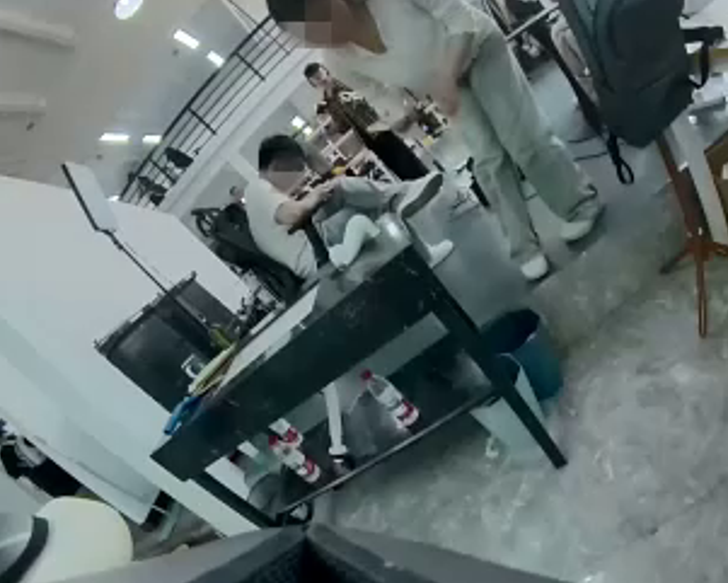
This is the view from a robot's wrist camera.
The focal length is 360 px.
the soap located at (83,540) distance from viewpoint: 9 centimetres
the point at (301,93) distance from viewpoint: 606 centimetres
the point at (625,364) distance from viewpoint: 118 centimetres
the point at (95,158) distance from viewpoint: 585 centimetres
the point at (129,153) distance from viewpoint: 619 centimetres
